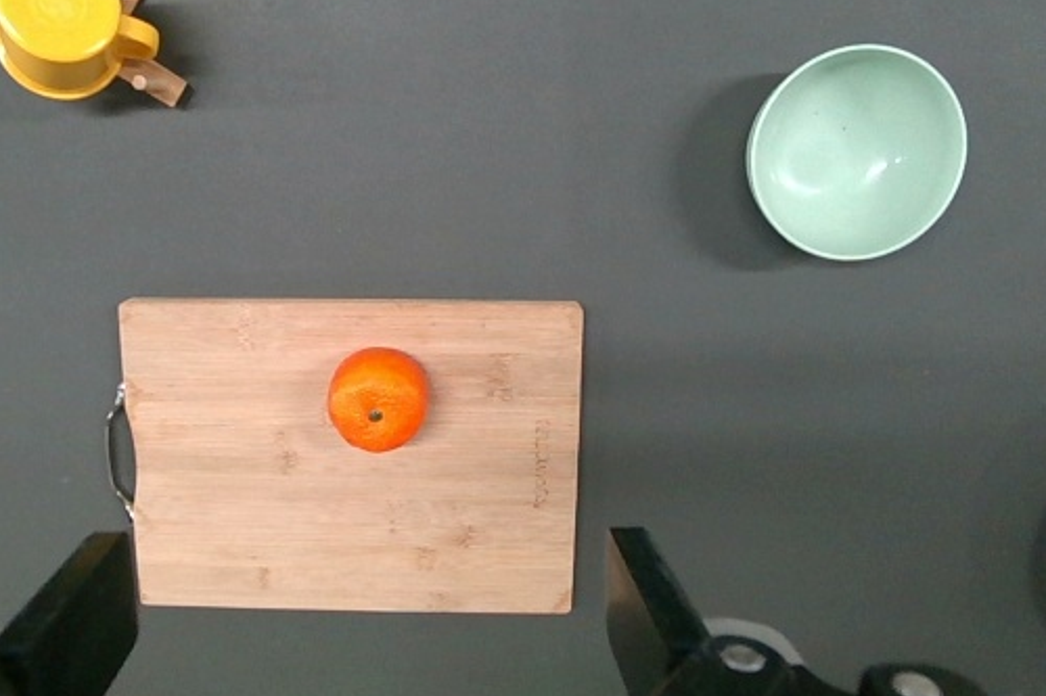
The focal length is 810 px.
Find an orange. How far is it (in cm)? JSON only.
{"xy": [379, 383], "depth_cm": 54.0}
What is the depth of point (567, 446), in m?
0.591
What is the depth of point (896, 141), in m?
0.536
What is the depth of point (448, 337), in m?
0.580
